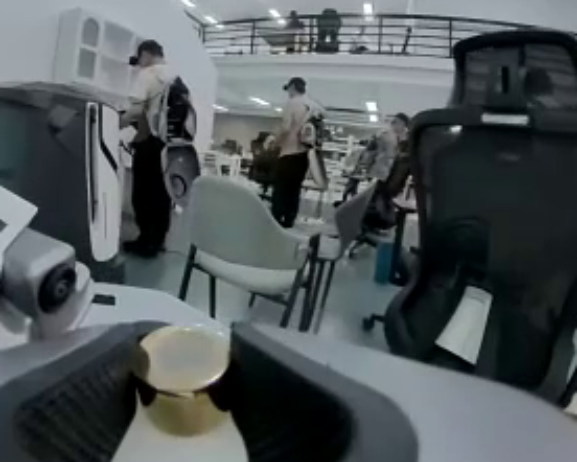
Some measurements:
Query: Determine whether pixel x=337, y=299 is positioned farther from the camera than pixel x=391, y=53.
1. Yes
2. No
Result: 2.
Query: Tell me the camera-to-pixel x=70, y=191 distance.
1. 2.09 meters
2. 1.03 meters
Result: 2.
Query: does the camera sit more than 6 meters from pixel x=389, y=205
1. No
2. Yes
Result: 1.
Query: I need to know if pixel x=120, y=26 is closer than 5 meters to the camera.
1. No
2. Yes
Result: 2.
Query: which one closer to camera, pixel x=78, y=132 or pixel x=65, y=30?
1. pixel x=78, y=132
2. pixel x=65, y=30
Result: 1.
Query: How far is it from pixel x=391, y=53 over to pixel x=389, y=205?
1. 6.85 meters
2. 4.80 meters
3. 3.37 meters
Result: 3.
